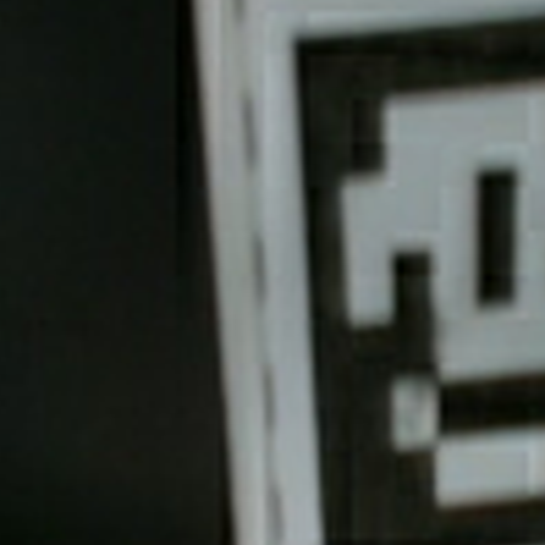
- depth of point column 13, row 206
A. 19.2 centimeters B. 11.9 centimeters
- B
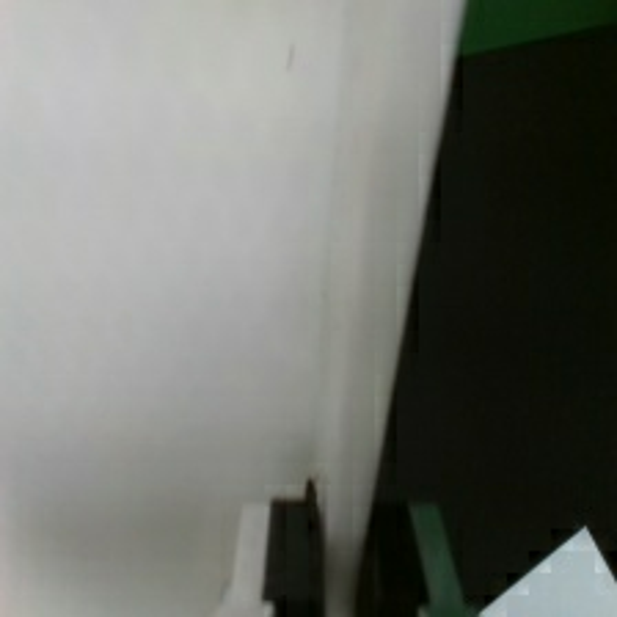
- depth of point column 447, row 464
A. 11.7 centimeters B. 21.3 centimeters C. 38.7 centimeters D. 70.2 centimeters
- B
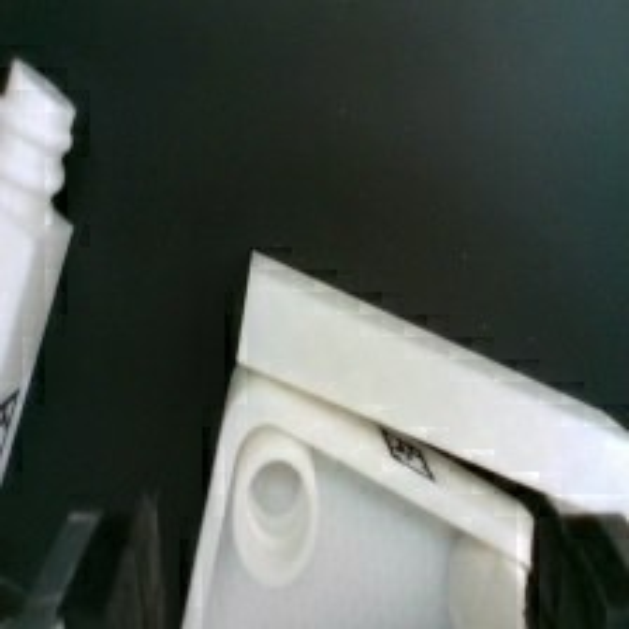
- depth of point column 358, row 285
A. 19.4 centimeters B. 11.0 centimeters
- A
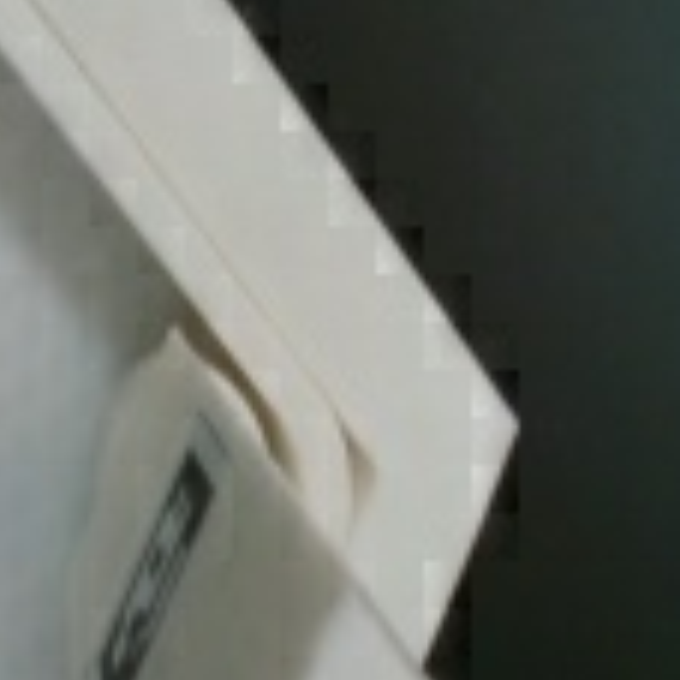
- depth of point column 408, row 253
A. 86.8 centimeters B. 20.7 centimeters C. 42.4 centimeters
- B
